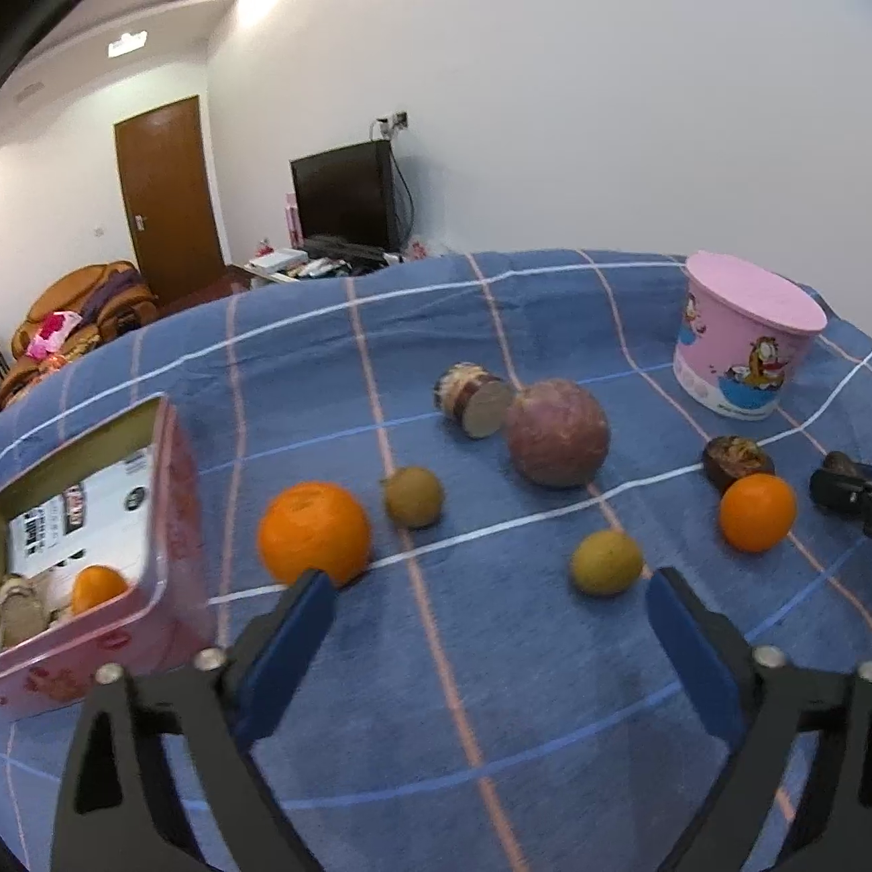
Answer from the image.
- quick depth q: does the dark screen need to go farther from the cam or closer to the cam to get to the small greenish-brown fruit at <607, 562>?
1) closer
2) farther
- 1
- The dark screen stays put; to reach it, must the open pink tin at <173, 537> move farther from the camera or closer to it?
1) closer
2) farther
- 2
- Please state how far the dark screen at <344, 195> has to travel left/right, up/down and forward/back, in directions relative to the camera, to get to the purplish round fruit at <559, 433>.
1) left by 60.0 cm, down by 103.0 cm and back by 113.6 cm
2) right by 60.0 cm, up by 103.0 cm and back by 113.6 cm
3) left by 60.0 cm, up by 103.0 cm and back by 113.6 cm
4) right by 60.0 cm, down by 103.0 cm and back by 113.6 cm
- 4
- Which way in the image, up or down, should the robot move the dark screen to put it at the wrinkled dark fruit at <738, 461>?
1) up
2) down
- 2
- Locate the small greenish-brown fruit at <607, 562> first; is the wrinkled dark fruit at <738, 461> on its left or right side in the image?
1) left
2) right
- 2
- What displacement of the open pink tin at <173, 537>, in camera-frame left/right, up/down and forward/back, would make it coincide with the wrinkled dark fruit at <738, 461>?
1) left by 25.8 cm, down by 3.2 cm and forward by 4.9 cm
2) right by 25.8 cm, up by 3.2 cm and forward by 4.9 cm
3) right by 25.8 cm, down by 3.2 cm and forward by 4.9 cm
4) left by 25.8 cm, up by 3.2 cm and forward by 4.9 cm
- 2
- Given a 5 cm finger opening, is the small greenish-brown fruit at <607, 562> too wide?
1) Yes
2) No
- 2
